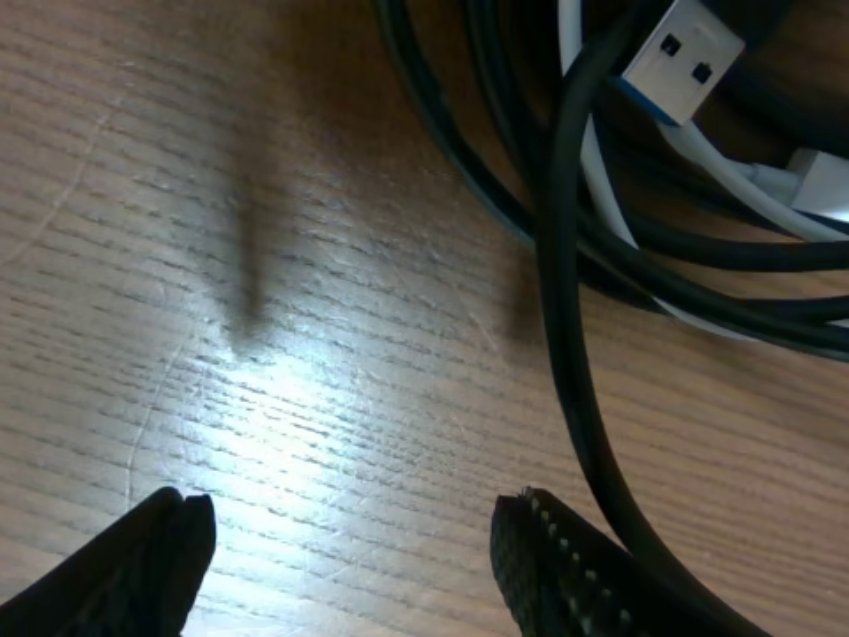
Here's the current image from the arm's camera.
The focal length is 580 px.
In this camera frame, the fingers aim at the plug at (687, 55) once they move up.
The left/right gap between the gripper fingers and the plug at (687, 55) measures 44 millimeters right.
